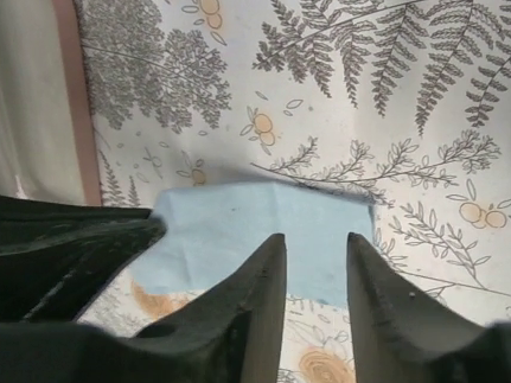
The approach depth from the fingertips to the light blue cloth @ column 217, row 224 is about 7.1 centimetres.
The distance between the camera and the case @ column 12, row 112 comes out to 32.7 centimetres.
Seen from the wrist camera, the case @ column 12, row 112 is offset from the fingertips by 21.5 centimetres to the left.
